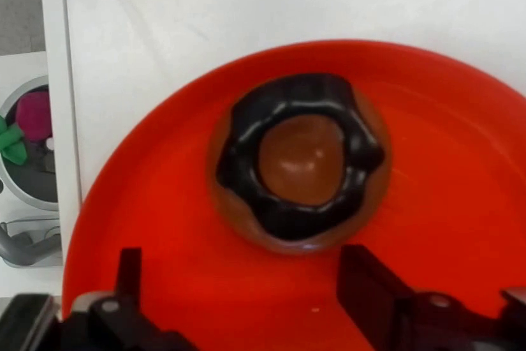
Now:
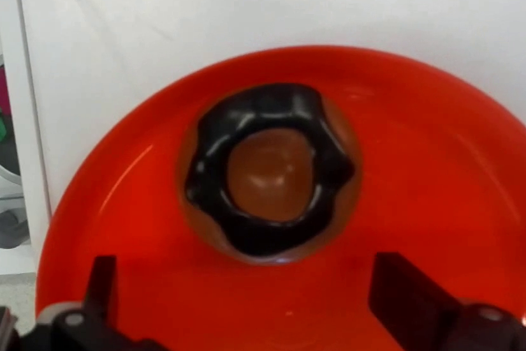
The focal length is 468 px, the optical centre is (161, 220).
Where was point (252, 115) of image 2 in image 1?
[284, 102]
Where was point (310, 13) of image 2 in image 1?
[342, 16]
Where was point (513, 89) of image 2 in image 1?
out of view
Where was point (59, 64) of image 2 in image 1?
[99, 60]
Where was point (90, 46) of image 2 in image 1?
[129, 43]
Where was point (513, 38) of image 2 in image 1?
out of view
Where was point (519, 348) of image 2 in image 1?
on the gripper
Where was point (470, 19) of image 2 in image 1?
[497, 24]
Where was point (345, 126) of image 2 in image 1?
[379, 114]
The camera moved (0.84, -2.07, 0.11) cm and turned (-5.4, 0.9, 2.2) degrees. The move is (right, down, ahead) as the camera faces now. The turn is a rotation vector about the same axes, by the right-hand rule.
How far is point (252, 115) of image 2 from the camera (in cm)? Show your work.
In image 1: (284, 102)
Lens distortion: small
Corrected for the turn = (284, 102) rotated by (5.4, -0.9, -2.2) degrees = (274, 50)
Disparity in y = 50 − 115 = -65 px
Pixels from centre = 50 − 220 = -170 px
Depth = (focal length × move down − pixels from centre × move ahead) / disparity = (468 × (-2.07) − (-170) × 0.11) / (-65) = (-968.76 − (-18.7)) / (-65) = -950.06 / (-65) = 14.6 cm
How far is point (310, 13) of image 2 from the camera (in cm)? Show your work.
In image 1: (342, 16)
Lens distortion: small
Corrected for the turn = (342, 16) rotated by (5.4, -0.9, -2.2) degrees = (333, -45)
Disparity in y = -45 − 13 = -58 px
Pixels from centre = -45 − 220 = -265 px
Depth = (focal length × move down − pixels from centre × move ahead) / disparity = (468 × (-2.07) − (-265) × 0.11) / (-58) = (-968.76 − (-29.15)) / (-58) = -939.61 / (-58) = 16.2 cm
